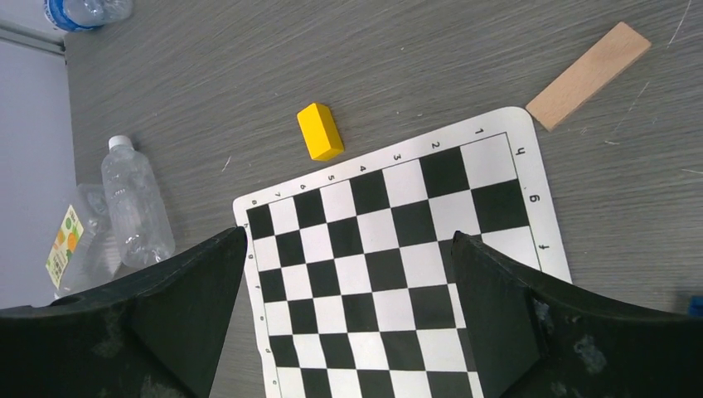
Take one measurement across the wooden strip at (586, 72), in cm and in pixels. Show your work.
Physical size ~ 2.5 cm
Edge pixels: (576, 61), (600, 89)
Apparent size = sqrt((600 - 576)**2 + (89 - 61)**2) = 37 px
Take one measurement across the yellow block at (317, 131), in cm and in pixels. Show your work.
Physical size ~ 3.2 cm
Edge pixels: (304, 137), (335, 125)
Apparent size = sqrt((335 - 304)**2 + (137 - 125)**2) = 33 px
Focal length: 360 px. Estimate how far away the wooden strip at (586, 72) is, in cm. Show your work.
Depth = focal length * physical size / apparent size = 360 * 2.5 / 37 = 24.3 cm
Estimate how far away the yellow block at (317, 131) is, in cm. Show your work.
Depth = focal length * physical size / apparent size = 360 * 3.2 / 33 = 34.9 cm
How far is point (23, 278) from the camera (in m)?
0.644
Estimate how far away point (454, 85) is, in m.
0.300
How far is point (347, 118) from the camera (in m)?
0.355
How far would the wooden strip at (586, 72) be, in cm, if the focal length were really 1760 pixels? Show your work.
Depth = focal length * physical size / apparent size = 1760 * 2.5 / 37 = 118.9 cm
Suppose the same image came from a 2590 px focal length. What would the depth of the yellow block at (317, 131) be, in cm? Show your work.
Depth = focal length * physical size / apparent size = 2590 * 3.2 / 33 = 251.2 cm
